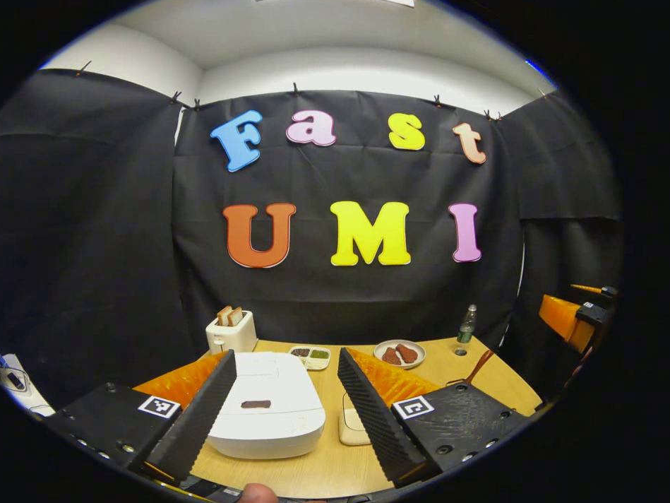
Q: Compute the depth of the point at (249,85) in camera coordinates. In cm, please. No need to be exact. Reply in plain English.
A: In this image, the depth of the point at (249,85) is roughly 86 cm.
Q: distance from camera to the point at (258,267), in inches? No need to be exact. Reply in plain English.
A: The point at (258,267) is at a depth of 35 in.
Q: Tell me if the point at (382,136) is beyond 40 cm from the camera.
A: yes
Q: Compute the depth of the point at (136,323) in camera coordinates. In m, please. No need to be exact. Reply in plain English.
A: Relative to the camera, the point at (136,323) sits at a depth of 0.58 m.
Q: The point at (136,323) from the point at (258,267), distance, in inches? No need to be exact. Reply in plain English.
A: The point at (136,323) and the point at (258,267) sit about 24 in from each other.
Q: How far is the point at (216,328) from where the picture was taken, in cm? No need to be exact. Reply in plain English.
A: Along the camera's viewing axis, the point at (216,328) is 60 cm out.
